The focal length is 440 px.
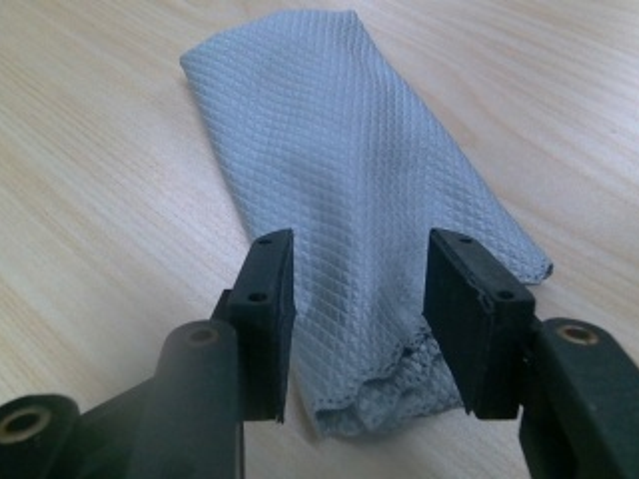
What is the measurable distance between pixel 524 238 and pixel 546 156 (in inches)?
1.73

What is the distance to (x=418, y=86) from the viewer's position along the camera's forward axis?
0.165 m

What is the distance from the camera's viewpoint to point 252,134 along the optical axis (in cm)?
13.8

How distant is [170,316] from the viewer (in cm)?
12.3

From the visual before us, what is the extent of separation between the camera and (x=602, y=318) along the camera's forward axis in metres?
0.125

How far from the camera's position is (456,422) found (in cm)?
11.2

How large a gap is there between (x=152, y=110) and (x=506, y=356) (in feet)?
0.465

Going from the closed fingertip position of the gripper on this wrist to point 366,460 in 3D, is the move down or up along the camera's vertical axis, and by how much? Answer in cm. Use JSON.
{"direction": "down", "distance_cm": 4.9}

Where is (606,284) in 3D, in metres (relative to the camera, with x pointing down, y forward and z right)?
(0.014, 0.130, 0.087)

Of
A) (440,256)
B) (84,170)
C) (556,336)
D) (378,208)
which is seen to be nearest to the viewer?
(556,336)

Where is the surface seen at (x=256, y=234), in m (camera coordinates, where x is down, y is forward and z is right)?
(-0.001, 0.127, -0.018)

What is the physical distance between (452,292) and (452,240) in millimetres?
12

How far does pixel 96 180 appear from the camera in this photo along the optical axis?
14.3 cm

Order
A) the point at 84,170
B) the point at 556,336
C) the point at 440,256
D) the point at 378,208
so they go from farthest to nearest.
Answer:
1. the point at 84,170
2. the point at 378,208
3. the point at 440,256
4. the point at 556,336

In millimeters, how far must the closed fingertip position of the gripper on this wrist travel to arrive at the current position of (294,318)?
22

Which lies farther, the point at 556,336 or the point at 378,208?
the point at 378,208

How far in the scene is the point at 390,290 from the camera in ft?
0.370

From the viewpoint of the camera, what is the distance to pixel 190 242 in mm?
134

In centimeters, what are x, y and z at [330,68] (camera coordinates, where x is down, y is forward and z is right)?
(-5.7, 14.4, 0.4)

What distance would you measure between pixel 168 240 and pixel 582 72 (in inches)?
6.63

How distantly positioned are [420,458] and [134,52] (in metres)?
0.173

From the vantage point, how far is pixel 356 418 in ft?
0.343

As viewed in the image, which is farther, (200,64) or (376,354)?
(200,64)

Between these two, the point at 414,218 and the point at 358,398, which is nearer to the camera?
the point at 358,398

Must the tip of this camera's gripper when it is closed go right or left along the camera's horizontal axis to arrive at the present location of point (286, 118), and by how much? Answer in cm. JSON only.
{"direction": "left", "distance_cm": 2.0}

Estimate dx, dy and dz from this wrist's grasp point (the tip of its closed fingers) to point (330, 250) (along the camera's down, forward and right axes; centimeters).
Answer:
(-0.3, 0.5, -0.7)

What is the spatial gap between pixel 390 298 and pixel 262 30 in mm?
103
